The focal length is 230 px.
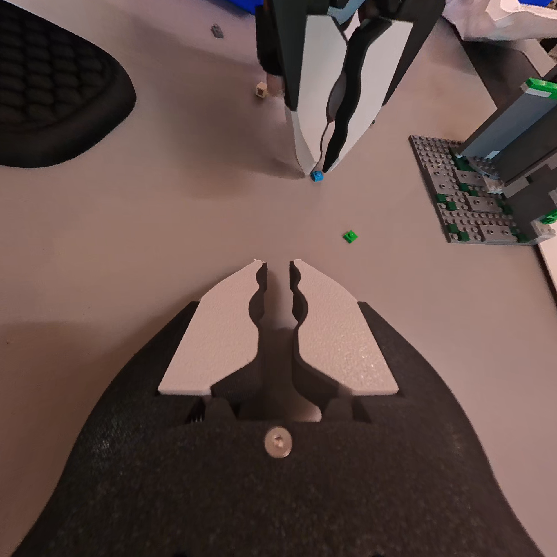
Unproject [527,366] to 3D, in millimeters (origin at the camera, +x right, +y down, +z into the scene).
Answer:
(184, 65, 173)

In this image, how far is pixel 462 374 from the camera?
161mm

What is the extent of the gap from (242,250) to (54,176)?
13.7cm

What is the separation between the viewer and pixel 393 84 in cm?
15.2

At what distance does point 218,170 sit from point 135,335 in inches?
5.29

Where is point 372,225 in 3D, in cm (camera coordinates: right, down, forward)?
(7.9, -4.4, 19.5)

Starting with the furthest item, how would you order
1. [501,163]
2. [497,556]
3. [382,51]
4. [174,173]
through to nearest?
[501,163]
[174,173]
[382,51]
[497,556]

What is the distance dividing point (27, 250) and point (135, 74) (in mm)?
180

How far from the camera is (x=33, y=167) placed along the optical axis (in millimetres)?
158

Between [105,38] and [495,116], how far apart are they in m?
0.361

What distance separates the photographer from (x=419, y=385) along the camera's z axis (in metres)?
0.065

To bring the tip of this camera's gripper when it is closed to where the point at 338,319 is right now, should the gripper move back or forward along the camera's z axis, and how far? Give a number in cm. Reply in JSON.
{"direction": "back", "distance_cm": 5.7}

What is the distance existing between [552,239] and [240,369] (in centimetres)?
32.0

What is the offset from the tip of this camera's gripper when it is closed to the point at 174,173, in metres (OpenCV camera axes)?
(-0.079, -0.071, 0.034)

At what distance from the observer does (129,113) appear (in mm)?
191

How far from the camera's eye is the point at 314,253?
176 mm

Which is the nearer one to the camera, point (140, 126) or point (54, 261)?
point (54, 261)

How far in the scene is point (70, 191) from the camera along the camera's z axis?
6.20 inches

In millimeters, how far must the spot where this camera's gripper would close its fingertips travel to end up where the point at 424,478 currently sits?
113

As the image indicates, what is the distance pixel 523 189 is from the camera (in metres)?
0.217

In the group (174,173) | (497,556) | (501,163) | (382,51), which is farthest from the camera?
(501,163)

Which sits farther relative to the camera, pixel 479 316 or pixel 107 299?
pixel 479 316

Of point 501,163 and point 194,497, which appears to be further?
point 501,163

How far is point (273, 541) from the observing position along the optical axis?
3.8 centimetres

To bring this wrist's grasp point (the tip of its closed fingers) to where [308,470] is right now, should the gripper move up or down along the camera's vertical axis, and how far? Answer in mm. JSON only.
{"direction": "down", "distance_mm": 46}

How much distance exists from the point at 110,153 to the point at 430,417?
0.238 metres

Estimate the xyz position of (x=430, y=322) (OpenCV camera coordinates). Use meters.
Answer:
(0.112, 0.032, 0.171)
